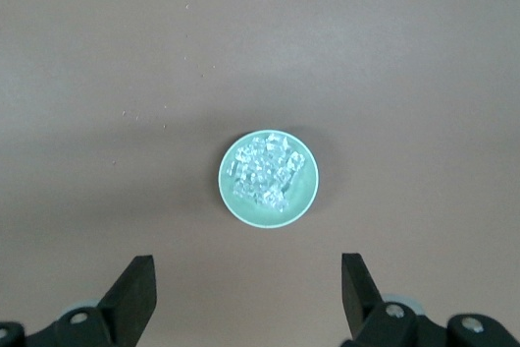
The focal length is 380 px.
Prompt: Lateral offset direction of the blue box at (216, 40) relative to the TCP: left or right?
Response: not visible

Prompt: What advance is still needed to bring the fingertips level with the bowl in centimetres?
Response: 36.7

